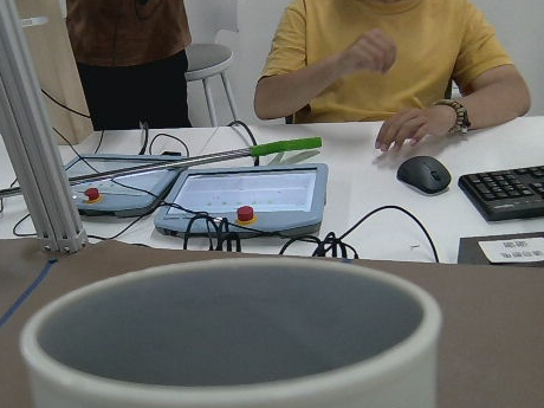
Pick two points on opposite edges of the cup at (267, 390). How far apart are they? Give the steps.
Physical span: about 7.6 cm
Opposite edges: (32, 390), (434, 390)
Span in the image = 434 - 32 = 402 px
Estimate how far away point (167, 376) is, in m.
0.153
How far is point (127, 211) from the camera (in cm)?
104.8
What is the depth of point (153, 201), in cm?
105.4
